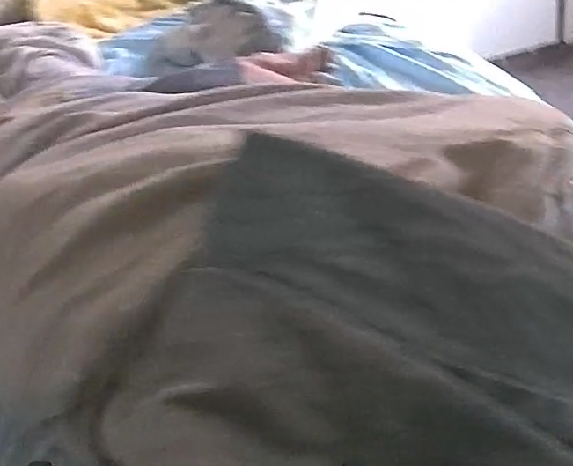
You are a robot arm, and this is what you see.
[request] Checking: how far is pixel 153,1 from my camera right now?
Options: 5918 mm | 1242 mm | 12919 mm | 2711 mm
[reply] 1242 mm
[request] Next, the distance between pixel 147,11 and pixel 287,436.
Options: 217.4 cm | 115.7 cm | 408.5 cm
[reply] 115.7 cm
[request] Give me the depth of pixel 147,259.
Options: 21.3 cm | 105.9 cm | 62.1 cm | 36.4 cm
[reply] 36.4 cm
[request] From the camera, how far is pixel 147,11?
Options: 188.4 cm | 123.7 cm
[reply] 123.7 cm
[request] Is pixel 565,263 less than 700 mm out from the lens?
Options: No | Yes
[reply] Yes
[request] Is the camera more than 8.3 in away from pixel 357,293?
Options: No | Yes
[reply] Yes
